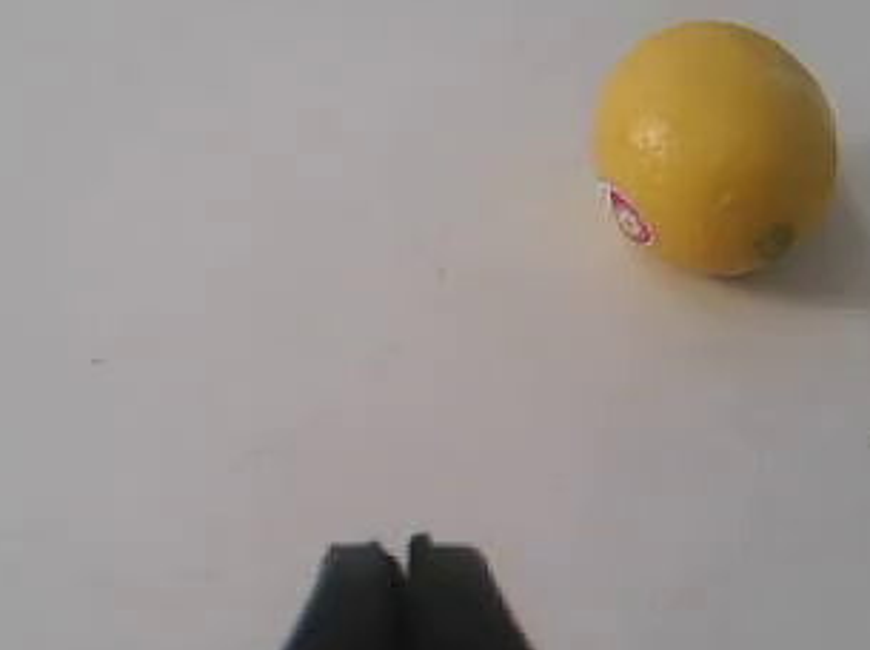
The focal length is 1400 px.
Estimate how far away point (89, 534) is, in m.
0.29
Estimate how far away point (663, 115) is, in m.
0.31
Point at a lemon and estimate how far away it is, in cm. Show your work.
Position in the image: (717, 152)
Edge pixels: (715, 24), (715, 277)
Span in pixels = 277 - 24 = 253 px
True span ~ 5.9 cm
Distance = focal length * true span / span in pixels = 1400 * 5.9 / 253 = 32.6 cm
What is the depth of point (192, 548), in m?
0.28
